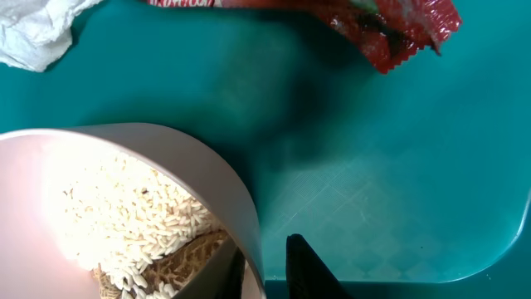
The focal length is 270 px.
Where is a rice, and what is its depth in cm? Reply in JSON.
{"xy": [131, 216], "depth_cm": 12.1}
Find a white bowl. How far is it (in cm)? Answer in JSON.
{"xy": [41, 152], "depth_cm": 10.9}
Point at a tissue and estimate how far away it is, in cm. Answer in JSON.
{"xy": [36, 20], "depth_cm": 10.1}
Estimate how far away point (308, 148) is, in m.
0.12
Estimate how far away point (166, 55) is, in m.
0.11
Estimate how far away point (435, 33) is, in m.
0.08
